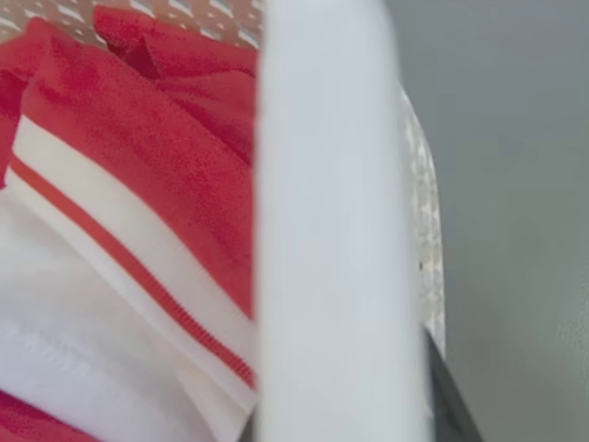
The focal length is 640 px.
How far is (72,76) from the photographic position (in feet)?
0.583

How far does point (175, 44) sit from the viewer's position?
194 mm

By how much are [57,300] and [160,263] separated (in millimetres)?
31

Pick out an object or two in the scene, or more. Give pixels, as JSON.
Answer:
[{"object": "handle", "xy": [334, 276]}]

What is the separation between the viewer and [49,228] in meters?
0.164

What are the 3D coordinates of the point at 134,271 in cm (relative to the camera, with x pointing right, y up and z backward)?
(-3.8, -1.2, -15.4)

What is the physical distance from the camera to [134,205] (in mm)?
158

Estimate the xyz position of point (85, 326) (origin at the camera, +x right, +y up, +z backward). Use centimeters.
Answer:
(-5.2, -2.7, -16.0)

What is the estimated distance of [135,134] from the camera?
17.1 centimetres

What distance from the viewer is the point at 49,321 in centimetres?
16.0

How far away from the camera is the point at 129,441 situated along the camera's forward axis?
15.1 cm

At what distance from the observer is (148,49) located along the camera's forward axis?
196 millimetres
